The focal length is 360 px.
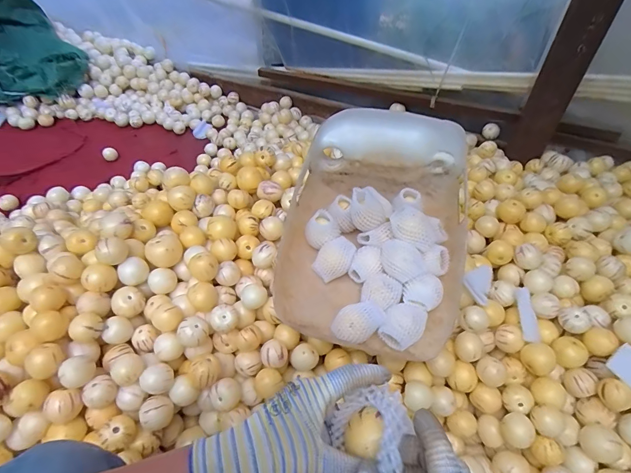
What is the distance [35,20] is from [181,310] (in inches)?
74.93

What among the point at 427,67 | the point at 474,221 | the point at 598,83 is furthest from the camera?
the point at 427,67

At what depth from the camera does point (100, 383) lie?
25.08 inches

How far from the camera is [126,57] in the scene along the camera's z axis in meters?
1.82

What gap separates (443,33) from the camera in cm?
123.0

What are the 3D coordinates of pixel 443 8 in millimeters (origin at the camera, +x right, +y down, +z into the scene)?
(419, -747, 1191)

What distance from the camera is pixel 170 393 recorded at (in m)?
0.67

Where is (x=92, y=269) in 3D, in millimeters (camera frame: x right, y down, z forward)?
(-448, 67, 730)

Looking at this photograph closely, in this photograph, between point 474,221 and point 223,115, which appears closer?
point 474,221

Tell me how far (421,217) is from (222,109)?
1357mm

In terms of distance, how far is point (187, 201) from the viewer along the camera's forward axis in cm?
87.7

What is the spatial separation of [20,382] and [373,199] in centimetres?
71.5

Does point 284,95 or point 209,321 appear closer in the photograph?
point 209,321

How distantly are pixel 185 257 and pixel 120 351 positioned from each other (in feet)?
0.74

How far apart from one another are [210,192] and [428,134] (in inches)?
21.45

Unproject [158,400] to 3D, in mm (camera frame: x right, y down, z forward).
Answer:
(-283, 295, 655)

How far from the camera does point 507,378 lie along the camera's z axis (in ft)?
2.35

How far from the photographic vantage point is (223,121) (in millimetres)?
1731

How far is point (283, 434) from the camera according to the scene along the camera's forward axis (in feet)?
0.96

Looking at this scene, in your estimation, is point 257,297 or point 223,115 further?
point 223,115

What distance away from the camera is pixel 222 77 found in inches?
70.38

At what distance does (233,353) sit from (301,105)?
119.9 centimetres

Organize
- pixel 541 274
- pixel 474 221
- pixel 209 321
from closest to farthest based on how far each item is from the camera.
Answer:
pixel 209 321
pixel 541 274
pixel 474 221
